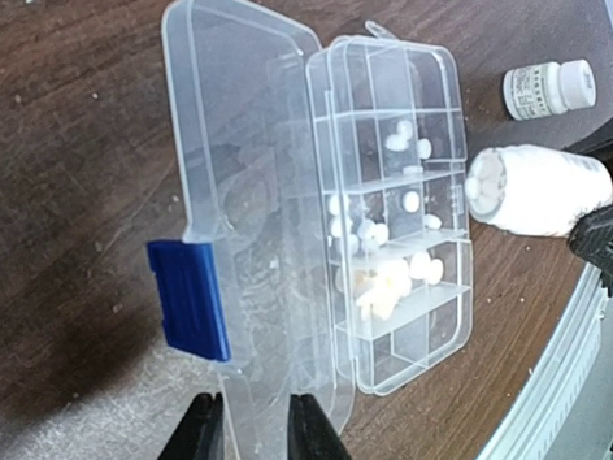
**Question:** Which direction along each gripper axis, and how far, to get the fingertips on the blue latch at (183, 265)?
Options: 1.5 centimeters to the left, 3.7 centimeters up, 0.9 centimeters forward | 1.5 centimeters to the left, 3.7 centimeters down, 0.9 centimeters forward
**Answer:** 1.5 centimeters to the left, 3.7 centimeters up, 0.9 centimeters forward

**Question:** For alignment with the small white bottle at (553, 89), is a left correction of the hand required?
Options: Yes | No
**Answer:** No

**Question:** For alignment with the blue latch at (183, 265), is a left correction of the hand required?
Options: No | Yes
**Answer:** Yes

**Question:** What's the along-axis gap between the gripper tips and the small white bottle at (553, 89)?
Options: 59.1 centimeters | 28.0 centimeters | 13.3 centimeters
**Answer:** 13.3 centimeters

